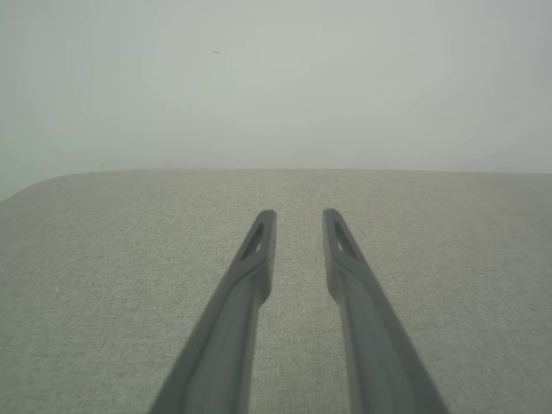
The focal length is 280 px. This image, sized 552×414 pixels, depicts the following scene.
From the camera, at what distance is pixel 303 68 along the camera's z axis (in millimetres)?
533

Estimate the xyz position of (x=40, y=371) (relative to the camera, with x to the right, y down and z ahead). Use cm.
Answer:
(-15.4, 10.8, 19.7)

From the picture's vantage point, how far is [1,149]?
25.06 inches

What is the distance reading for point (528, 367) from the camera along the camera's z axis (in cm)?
18.0

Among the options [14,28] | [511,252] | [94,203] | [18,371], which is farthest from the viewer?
[14,28]

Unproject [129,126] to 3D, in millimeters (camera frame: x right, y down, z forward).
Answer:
(-296, -165, 602)

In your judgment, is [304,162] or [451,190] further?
[304,162]

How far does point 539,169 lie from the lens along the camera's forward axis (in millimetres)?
640

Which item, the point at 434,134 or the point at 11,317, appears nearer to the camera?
the point at 11,317

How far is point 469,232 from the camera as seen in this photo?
301 mm

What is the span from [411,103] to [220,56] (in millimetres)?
395

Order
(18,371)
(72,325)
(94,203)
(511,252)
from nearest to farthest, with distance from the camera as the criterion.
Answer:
(18,371)
(72,325)
(511,252)
(94,203)

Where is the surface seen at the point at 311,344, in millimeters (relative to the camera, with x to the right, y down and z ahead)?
(26, 99, 205)

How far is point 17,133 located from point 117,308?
60.5cm

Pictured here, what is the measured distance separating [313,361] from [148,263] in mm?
172

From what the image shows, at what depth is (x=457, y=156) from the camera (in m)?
0.625

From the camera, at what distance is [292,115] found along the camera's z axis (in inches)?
22.86

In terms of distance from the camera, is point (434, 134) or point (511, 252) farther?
point (434, 134)

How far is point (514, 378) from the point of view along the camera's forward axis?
0.574ft

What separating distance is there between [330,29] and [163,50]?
1.008 ft

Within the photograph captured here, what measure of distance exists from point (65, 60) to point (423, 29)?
66.7 centimetres

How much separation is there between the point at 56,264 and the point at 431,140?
26.61 inches

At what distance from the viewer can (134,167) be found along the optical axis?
65.2cm
